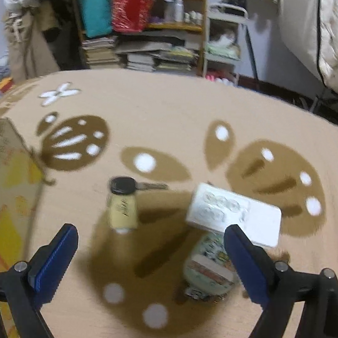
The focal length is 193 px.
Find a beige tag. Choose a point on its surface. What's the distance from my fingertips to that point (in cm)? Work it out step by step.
Where the fingertips would meet: pixel (152, 225), depth ≈ 12.9 cm
Beige tag: pixel (121, 212), depth ≈ 20.8 cm
Forward = object depth - fingertip depth = 20.8 - 12.9 = 7.9 cm
Right of the fingertips ≈ -3.3 cm
Down from the fingertips ≈ 0.7 cm
Total distance = √(forward² + right² + down²) = √(7.9² + (-3.3)² + 0.7²) = 8.6 cm
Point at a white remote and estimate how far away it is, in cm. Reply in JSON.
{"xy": [235, 215], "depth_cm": 18.8}
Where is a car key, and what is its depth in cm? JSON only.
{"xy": [125, 184], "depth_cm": 22.2}
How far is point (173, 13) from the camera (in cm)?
75.2
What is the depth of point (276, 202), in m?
0.202
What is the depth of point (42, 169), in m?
0.249
